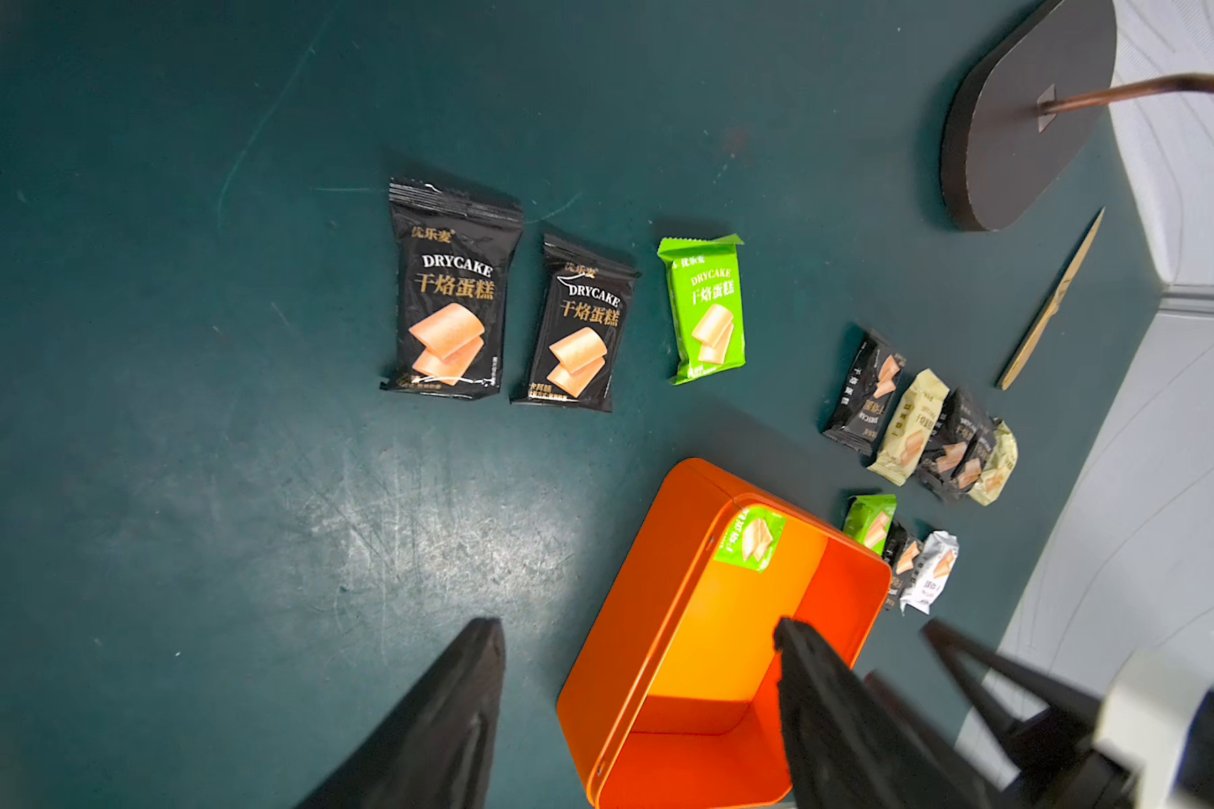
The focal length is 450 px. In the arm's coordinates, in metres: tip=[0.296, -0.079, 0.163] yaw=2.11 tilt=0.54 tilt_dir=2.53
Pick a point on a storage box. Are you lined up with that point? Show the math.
Storage box: at (668, 703)
Spot straight below the gripper: (493, 430)
Error right in the image ~ 0.105 m
Error up in the image ~ -0.213 m
Image right, in the arm's axes = (cos(yaw), sin(yaw)) = (cos(2.11), sin(2.11)) = (-0.513, 0.858)
Image up, in the arm's axes = (-sin(yaw), cos(yaw)) = (-0.858, -0.513)
Move = error right * image right + error up * image up = 0.105 * (-0.513, 0.858) + (-0.213) * (-0.858, -0.513) = (0.129, 0.199) m
Goal = tip + move = (0.296, -0.079) + (0.129, 0.199) = (0.425, 0.120) m
Length of the move = sqrt(0.129**2 + 0.199**2) = 0.237 m
Lined up (within 0.02 m)? 0.237 >= 0.02, so no
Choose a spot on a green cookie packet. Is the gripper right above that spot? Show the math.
Green cookie packet: at (870, 515)
Spot straight below the gripper: (493, 430)
Error right in the image ~ 0.286 m
Error up in the image ~ -0.112 m
Image right, in the arm's axes = (cos(yaw), sin(yaw)) = (cos(2.11), sin(2.11)) = (-0.513, 0.858)
Image up, in the arm's axes = (-sin(yaw), cos(yaw)) = (-0.858, -0.513)
Move = error right * image right + error up * image up = 0.286 * (-0.513, 0.858) + (-0.112) * (-0.858, -0.513) = (-0.051, 0.303) m
Goal = tip + move = (0.296, -0.079) + (-0.051, 0.303) = (0.245, 0.224) m
Length of the move = sqrt((-0.051)**2 + 0.303**2) = 0.307 m
Lined up (within 0.02 m)? 0.307 >= 0.02, so no
